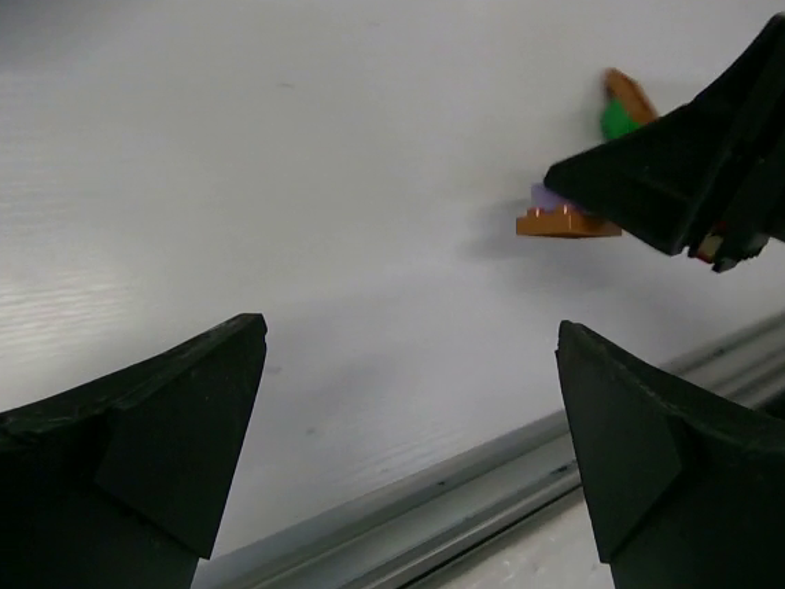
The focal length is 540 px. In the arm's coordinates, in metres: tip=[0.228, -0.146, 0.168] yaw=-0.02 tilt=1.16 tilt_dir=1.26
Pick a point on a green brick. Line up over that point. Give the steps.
Green brick: at (619, 118)
Spot straight below the gripper: (251, 350)
Offset right in the picture ≈ 0.261 m
Offset up in the picture ≈ 0.186 m
Picture right, in the arm's axes = (cos(yaw), sin(yaw)) = (cos(-0.02), sin(-0.02)) = (1.000, -0.020)
Picture up, in the arm's axes = (-sin(yaw), cos(yaw)) = (0.020, 1.000)
Move = offset right × picture right + offset up × picture up = 0.261 × (1.000, -0.020) + 0.186 × (0.020, 1.000) = (0.265, 0.181) m
Target = tip + move = (0.228, -0.146) + (0.265, 0.181) = (0.493, 0.035) m
Distance to move = √(0.265² + 0.181²) = 0.321 m
Lined up before moving (within 0.02 m)? 0.321 ≥ 0.02, so no
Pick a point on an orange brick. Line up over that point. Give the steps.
Orange brick: at (630, 91)
Spot straight below the gripper: (251, 350)
Offset right in the picture ≈ 0.277 m
Offset up in the picture ≈ 0.215 m
Picture right, in the arm's axes = (cos(yaw), sin(yaw)) = (cos(-0.02), sin(-0.02)) = (1.000, -0.020)
Picture up, in the arm's axes = (-sin(yaw), cos(yaw)) = (0.020, 1.000)
Move = offset right × picture right + offset up × picture up = 0.277 × (1.000, -0.020) + 0.215 × (0.020, 1.000) = (0.281, 0.209) m
Target = tip + move = (0.228, -0.146) + (0.281, 0.209) = (0.509, 0.063) m
Distance to move = √(0.281² + 0.209²) = 0.350 m
Lined up before moving (within 0.02 m)? 0.350 ≥ 0.02, so no
